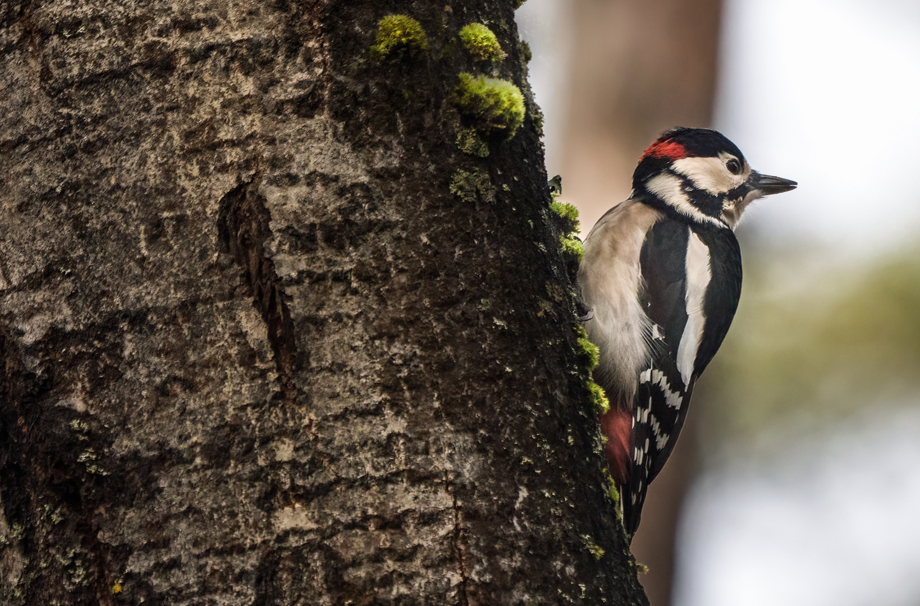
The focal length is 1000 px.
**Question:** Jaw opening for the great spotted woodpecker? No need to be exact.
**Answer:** 8 centimetres.

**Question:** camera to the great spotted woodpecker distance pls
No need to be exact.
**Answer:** 47 centimetres.

